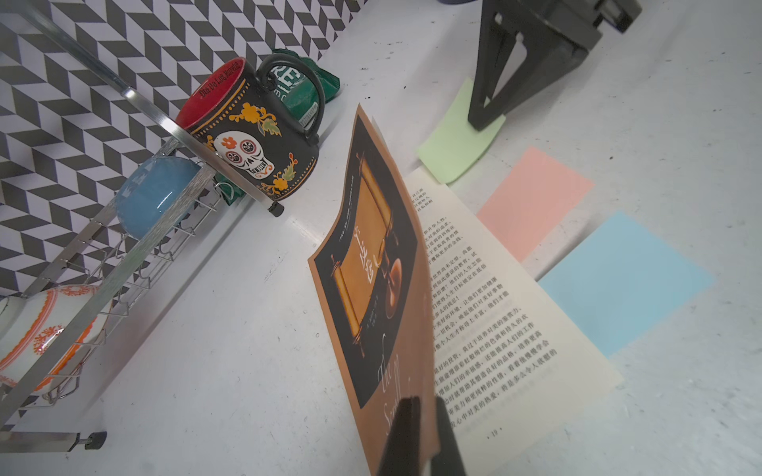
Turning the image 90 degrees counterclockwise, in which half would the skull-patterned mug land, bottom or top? bottom
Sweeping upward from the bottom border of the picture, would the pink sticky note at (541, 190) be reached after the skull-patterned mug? no
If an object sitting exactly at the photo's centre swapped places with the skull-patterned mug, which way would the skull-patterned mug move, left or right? right
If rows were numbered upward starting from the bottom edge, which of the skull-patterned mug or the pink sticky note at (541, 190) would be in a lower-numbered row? the pink sticky note
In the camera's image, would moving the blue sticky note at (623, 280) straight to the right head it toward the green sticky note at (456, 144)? no
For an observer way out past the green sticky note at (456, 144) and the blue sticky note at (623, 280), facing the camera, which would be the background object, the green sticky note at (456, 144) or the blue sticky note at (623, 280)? the blue sticky note
